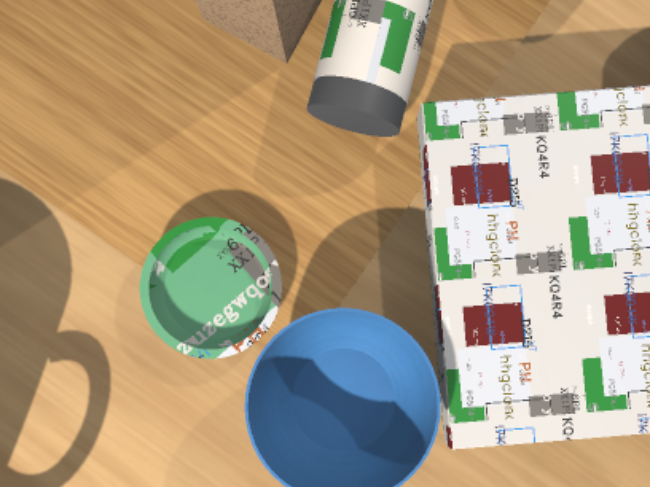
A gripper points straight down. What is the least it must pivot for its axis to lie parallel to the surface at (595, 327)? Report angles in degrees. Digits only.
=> 90
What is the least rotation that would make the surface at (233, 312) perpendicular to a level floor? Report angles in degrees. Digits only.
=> 90
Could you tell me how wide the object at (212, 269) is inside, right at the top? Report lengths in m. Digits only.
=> 0.066
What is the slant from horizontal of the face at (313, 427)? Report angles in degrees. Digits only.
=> 1
